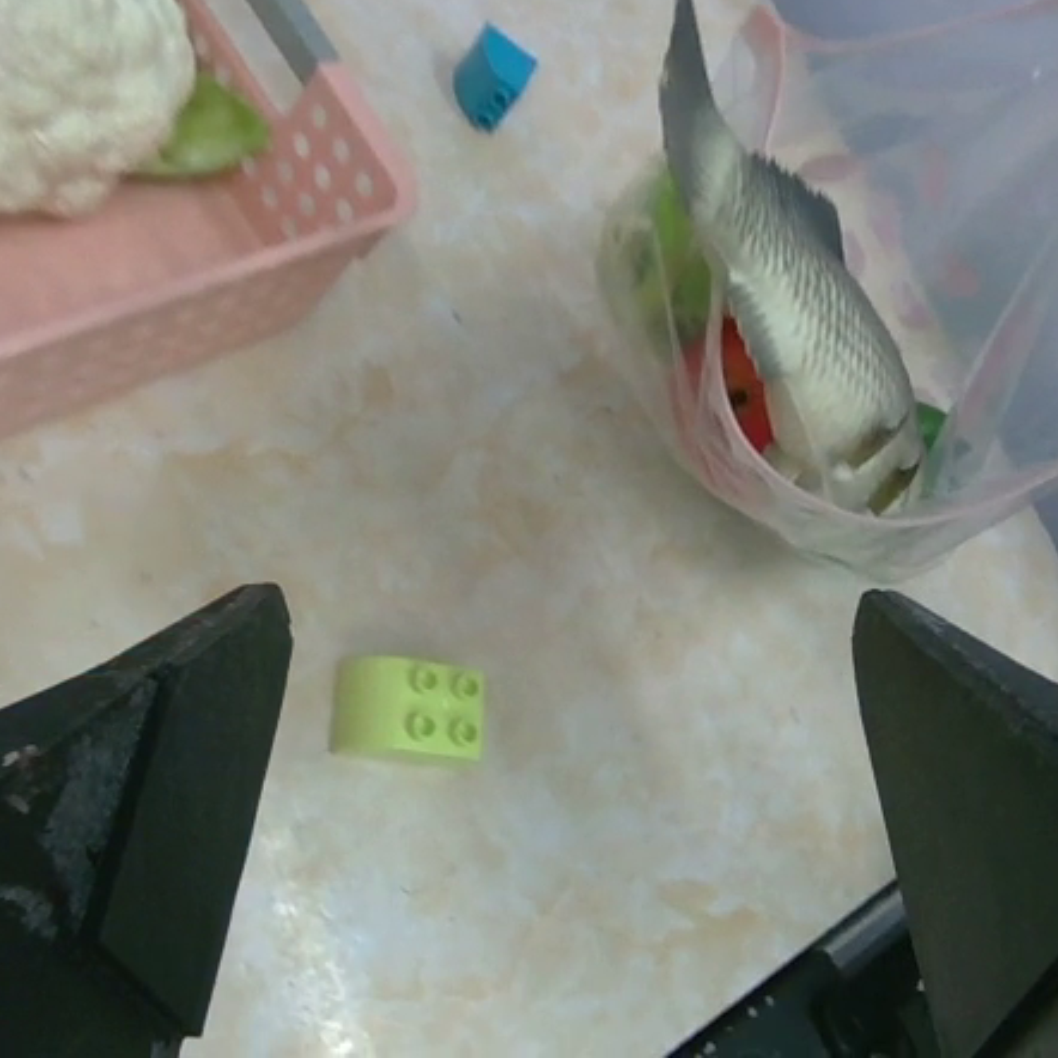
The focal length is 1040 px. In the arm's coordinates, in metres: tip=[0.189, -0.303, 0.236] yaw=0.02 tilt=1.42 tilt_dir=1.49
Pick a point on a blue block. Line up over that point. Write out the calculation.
Blue block: pixel (491, 75)
Spot straight below the gripper: (167, 853)
Offset right in the picture ≈ 0.076 m
Offset up in the picture ≈ 0.358 m
Picture right, in the arm's axes = (cos(yaw), sin(yaw)) = (cos(0.02), sin(0.02)) = (1.000, 0.020)
Picture up, in the arm's axes = (-sin(yaw), cos(yaw)) = (-0.020, 1.000)
Move = offset right × picture right + offset up × picture up = 0.076 × (1.000, 0.020) + 0.358 × (-0.020, 1.000) = (0.069, 0.360) m
Goal = tip + move = (0.189, -0.303) + (0.069, 0.360) = (0.258, 0.057) m
Distance to move = √(0.069² + 0.360²) = 0.367 m
Already lined up (within 0.02 m)? 0.367 ≥ 0.02, so no
